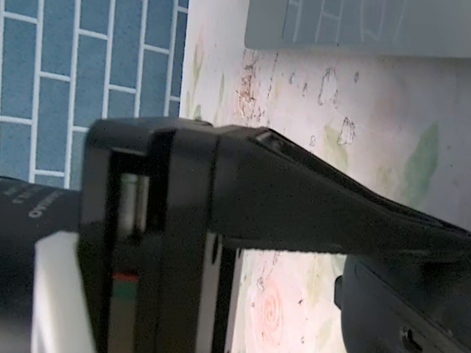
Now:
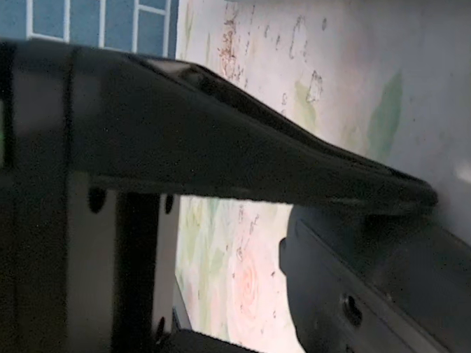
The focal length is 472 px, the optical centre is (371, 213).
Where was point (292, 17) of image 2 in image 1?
[320, 67]
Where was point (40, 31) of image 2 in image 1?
[48, 70]
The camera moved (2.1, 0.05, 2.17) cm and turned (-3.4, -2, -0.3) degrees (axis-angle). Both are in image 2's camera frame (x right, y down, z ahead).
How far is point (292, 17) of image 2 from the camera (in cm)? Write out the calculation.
In image 1: (320, 67)
Lens distortion: small, but non-square pixels can throw off triangulation
Depth ≈ 23.4 cm
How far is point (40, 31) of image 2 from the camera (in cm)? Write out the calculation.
In image 1: (48, 70)
Lens distortion: small, but non-square pixels can throw off triangulation
Depth ≈ 63.4 cm
